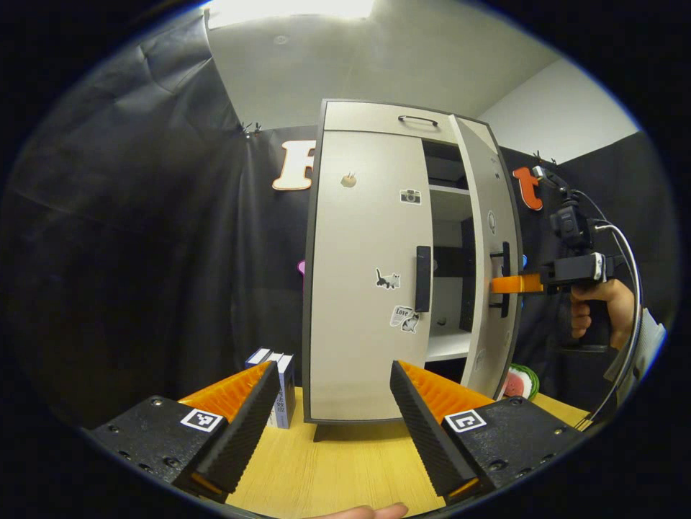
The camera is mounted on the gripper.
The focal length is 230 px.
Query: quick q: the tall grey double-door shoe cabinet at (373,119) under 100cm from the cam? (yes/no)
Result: yes
